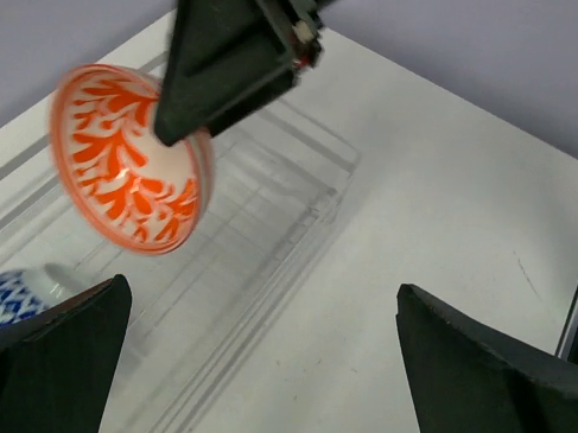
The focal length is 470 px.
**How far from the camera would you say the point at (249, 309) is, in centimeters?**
49.5 centimeters

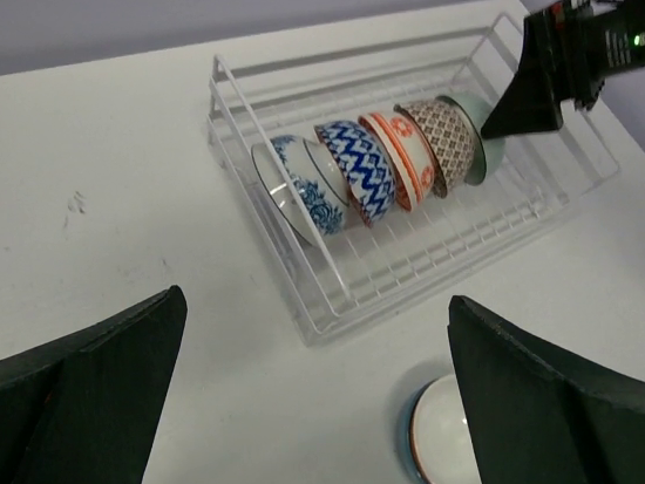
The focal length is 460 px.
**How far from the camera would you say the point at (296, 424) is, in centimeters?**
43.0 centimeters

